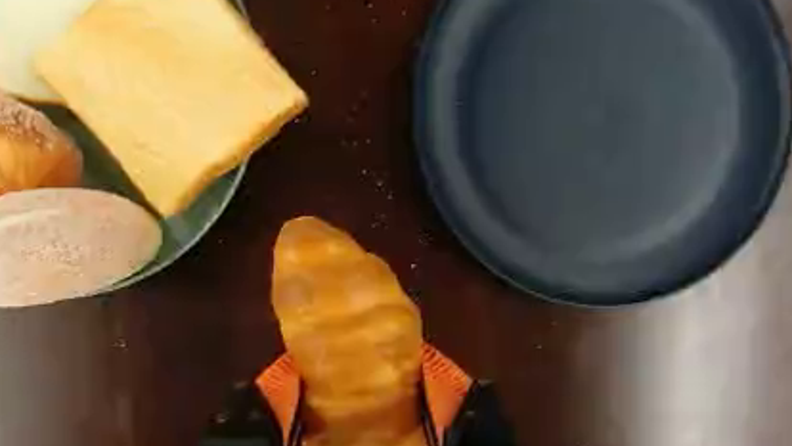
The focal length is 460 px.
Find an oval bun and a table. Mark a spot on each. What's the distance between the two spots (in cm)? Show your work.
Oval bun: at (52, 247), depth ≈ 23.9 cm
Table: at (555, 427), depth ≈ 32.9 cm
Gap in the image plane ≈ 32.6 cm
Depth gap = 32.9 − 23.9 = 9.0 cm
Total distance = √(gap in the image plane² + depth gap²) = √(32.6² + 9.0²) = 33.8 cm
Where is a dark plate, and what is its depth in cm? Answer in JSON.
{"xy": [603, 104], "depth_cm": 30.6}
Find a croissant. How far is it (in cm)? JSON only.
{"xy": [349, 372], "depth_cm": 15.9}
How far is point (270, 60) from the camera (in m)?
0.257
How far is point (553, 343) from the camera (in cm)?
32.3
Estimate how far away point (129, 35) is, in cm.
24.9
